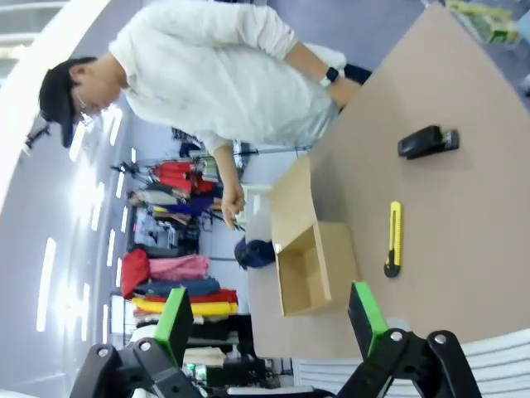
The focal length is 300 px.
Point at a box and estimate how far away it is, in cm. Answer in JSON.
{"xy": [326, 263], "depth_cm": 61.7}
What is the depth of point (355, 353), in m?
0.606
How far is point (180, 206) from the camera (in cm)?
438.6
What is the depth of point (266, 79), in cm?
76.6
